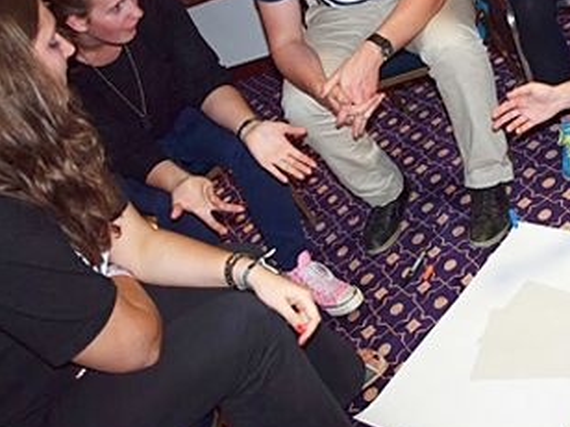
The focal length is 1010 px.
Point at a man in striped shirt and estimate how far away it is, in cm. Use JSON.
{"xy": [365, 19], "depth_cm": 261.2}
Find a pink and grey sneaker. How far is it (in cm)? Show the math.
Position in the image: (326, 287)
Edge pixels: (297, 263), (356, 309)
Size in pixels = sqrt((356 - 297)^2 + (309 - 263)^2) = 75 px
Physical size ≈ 18.4 cm
Depth = focal length * physical size / size in pixels = 1010 * 18.4 / 75 = 247.8 cm
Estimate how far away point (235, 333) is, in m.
1.749
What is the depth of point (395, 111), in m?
3.206
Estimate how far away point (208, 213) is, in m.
2.210
